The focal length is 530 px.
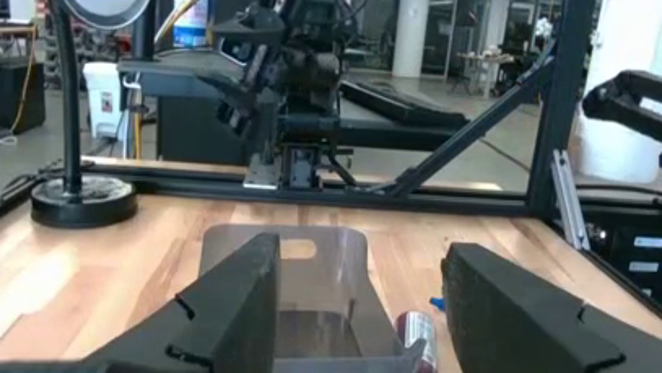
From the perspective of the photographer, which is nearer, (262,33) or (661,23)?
(262,33)

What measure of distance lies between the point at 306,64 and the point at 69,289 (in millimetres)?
331

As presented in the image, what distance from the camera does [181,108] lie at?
3.270ft

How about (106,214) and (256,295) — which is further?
(106,214)

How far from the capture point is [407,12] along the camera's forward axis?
3661mm

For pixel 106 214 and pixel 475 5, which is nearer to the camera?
pixel 106 214

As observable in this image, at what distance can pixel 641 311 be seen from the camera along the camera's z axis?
452 millimetres

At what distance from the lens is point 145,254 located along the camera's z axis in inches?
18.94

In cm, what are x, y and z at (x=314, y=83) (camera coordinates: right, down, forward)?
(-1.9, -11.7, 59.6)

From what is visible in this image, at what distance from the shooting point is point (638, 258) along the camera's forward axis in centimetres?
67.4

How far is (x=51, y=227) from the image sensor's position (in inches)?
20.33

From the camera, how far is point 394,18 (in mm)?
3704

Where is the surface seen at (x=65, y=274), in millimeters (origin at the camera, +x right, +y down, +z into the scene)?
(-220, 73, 433)

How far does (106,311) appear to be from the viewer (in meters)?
0.39

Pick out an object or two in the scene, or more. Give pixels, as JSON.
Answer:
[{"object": "smoky-grey translucent tub", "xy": [287, 307]}]

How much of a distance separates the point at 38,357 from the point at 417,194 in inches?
17.77

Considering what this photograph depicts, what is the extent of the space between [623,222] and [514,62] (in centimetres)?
314.3

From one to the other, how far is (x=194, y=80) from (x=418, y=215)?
0.48 meters
